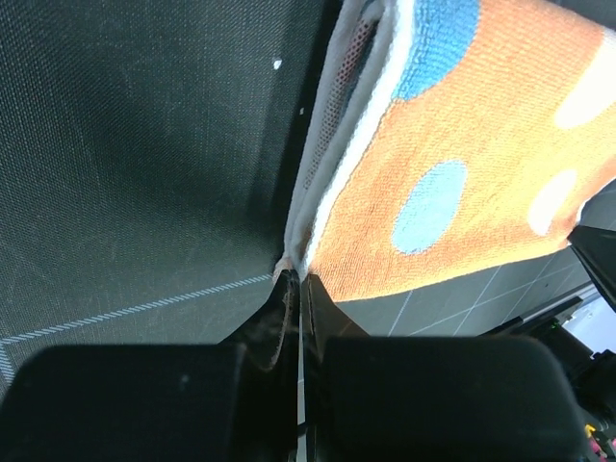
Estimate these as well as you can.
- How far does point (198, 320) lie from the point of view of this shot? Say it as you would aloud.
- Sixteen centimetres
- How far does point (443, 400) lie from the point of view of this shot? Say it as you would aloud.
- Three centimetres
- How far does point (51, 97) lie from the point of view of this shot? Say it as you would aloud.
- Nine centimetres
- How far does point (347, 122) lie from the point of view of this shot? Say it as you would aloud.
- Eleven centimetres
